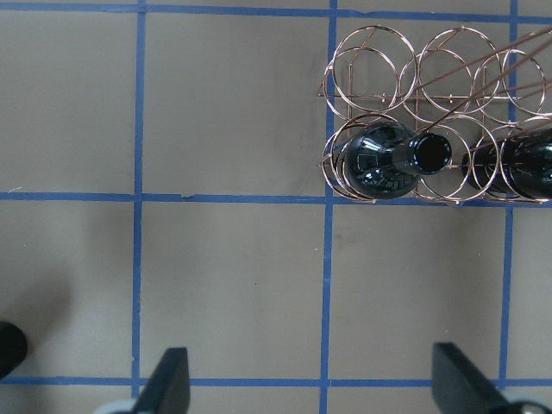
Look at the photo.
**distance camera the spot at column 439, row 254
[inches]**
20.6 in.

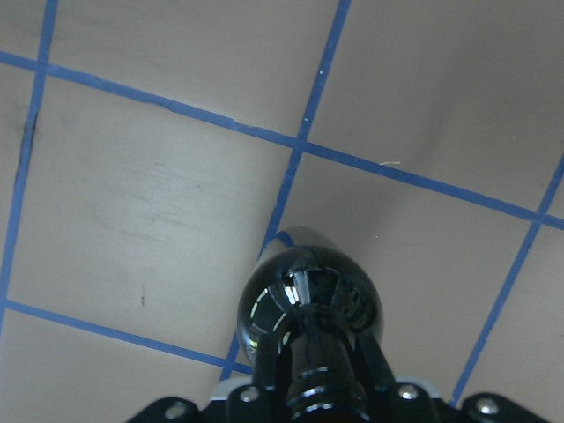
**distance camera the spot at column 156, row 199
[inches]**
15.3 in.

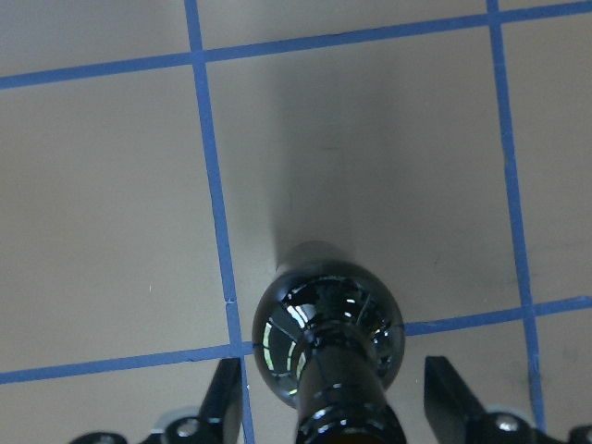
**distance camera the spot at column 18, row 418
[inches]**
13.9 in.

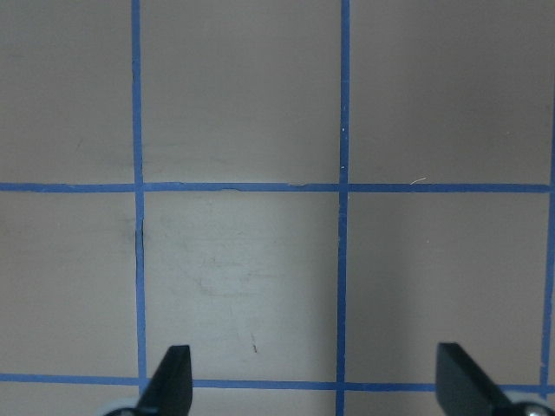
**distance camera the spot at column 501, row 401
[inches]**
4.3 in.

